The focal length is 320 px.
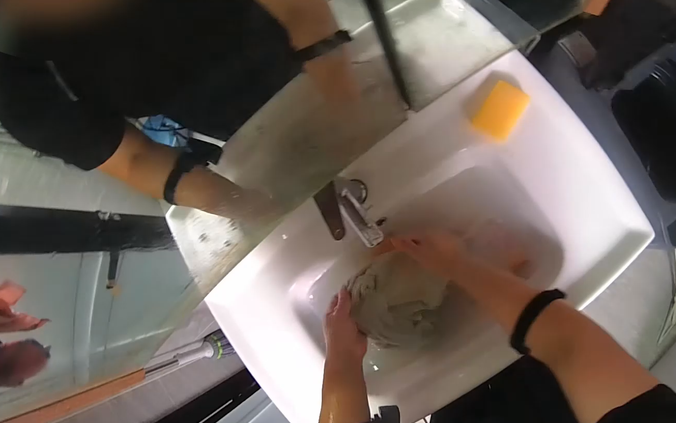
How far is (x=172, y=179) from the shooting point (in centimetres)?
46.4

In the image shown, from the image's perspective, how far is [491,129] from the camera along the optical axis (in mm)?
501

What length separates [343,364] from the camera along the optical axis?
0.430 meters

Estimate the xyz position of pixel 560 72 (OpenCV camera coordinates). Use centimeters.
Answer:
(37.2, -25.7, 41.8)

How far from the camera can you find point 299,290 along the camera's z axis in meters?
0.609

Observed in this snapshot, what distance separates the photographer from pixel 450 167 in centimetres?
54.1

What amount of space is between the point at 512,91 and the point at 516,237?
270mm

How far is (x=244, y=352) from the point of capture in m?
0.610

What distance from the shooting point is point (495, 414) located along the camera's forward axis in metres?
0.401

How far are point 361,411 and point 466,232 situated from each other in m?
0.363

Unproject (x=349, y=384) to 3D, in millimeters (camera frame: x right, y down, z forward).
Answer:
(7, 249, 414)

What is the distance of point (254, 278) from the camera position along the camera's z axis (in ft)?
2.005

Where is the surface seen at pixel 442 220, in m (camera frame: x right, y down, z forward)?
(0.193, 0.017, 0.567)

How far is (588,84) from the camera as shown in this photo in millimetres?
384
